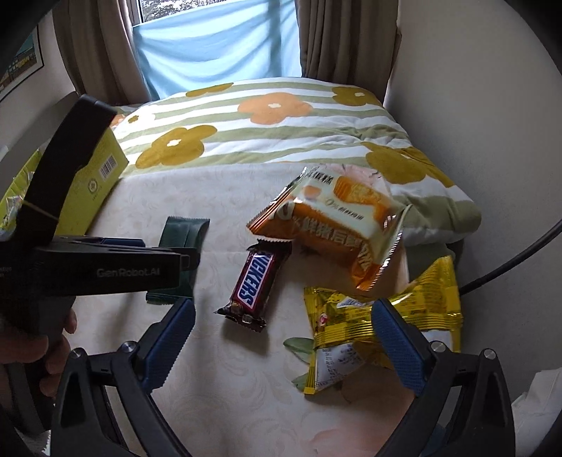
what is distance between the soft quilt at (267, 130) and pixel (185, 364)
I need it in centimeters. 69.2 cm
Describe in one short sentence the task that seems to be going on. A hand-held gripper is being moved over packaged items lying on a bed, seemingly to pick one up.
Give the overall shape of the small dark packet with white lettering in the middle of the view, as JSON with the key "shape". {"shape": "narrow rectangle"}
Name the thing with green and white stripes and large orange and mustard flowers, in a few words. a floral striped bed cover
